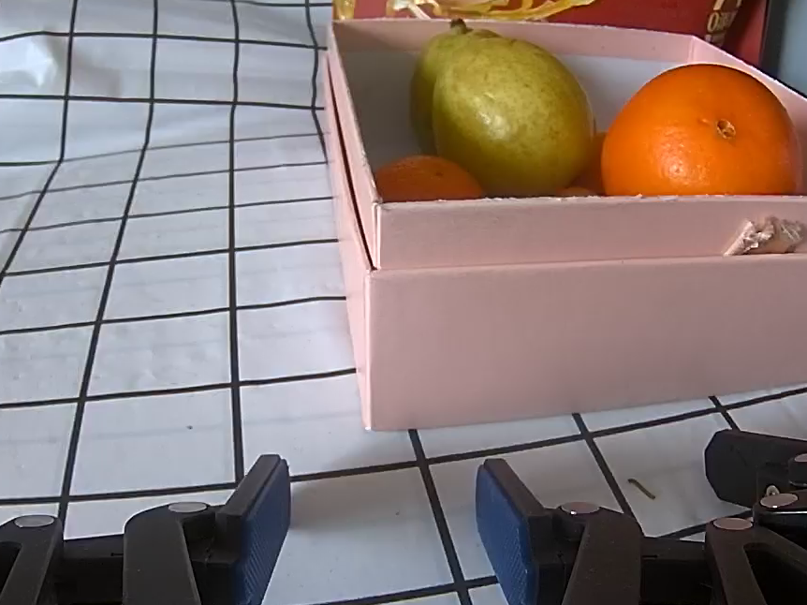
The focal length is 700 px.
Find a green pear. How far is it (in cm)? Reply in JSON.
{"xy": [508, 115], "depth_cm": 23.0}
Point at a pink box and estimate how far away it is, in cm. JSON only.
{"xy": [639, 331], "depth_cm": 17.7}
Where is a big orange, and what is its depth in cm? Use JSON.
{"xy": [700, 134], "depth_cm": 18.1}
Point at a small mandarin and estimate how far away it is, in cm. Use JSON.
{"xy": [424, 178], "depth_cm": 22.8}
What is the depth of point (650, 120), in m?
0.192
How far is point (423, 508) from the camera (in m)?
0.169
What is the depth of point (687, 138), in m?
0.183
